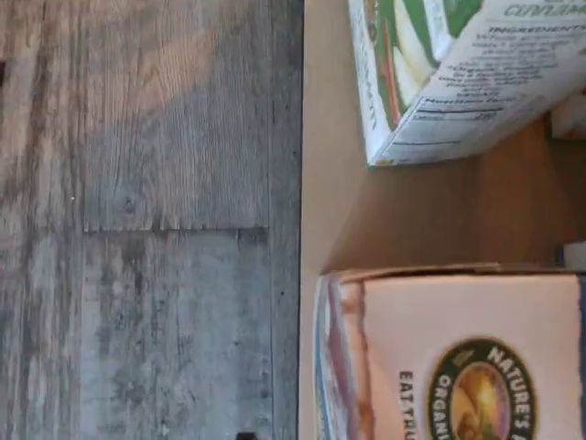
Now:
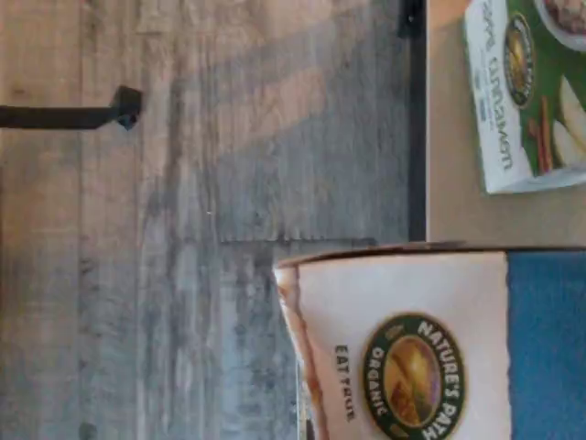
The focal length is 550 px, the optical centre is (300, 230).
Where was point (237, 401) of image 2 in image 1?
[98, 419]
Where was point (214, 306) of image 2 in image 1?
[75, 307]
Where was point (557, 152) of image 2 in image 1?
[400, 92]
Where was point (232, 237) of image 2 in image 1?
[98, 227]
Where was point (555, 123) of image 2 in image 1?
[394, 50]
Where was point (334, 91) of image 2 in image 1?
[222, 59]
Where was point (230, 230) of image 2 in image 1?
[96, 218]
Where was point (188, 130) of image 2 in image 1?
[53, 103]
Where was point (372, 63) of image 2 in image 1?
[266, 28]
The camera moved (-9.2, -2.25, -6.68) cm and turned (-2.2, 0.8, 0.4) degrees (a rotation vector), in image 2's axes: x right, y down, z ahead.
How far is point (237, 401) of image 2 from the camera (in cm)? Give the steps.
In image 1: (98, 419)
Lens distortion: small
Without the rotation = (98, 419) rotated by (2.2, -0.8, -0.4) degrees = (93, 398)
Disparity in x = 93 - 237 = -144 px
Pixels from centre = 93 - 300 = -207 px
Depth = (focal length * move right - pixels from centre * move ahead) / disparity = (550 * (-9.2) - (-207) * (-6.68)) / (-144) = (-5060 - 1382.76) / (-144) = -6442.76 / (-144) = 44.7 cm
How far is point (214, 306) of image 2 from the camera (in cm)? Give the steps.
In image 1: (75, 307)
Lens distortion: small
Without the rotation = (75, 307) rotated by (2.2, -0.8, -0.4) degrees = (68, 288)
Disparity in x = 68 - 214 = -146 px
Pixels from centre = 68 - 300 = -232 px
Depth = (focal length * move right - pixels from centre * move ahead) / disparity = (550 * (-9.2) - (-232) * (-6.68)) / (-146) = (-5060 - 1549.76) / (-146) = -6609.76 / (-146) = 45.3 cm
